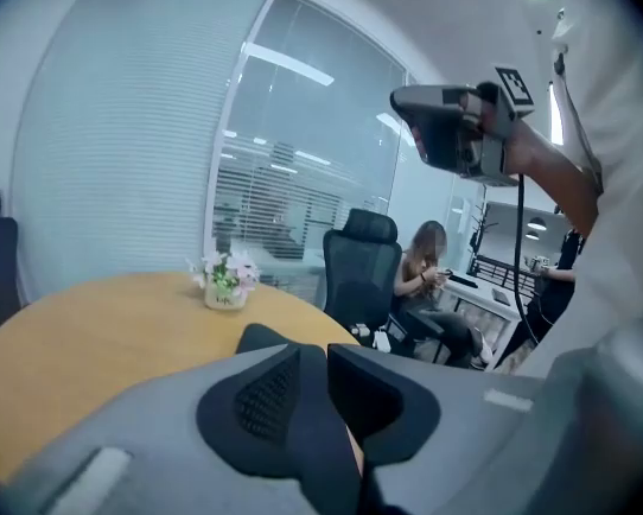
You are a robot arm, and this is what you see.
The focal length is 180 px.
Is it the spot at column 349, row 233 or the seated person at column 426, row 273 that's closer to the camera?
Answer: spot at column 349, row 233
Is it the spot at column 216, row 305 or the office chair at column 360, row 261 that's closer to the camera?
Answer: spot at column 216, row 305
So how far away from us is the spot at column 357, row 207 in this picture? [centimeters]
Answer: 107.9
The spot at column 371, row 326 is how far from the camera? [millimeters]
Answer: 1092
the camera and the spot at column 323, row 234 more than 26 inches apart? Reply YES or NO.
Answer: YES
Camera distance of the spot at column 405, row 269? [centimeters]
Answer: 133.0
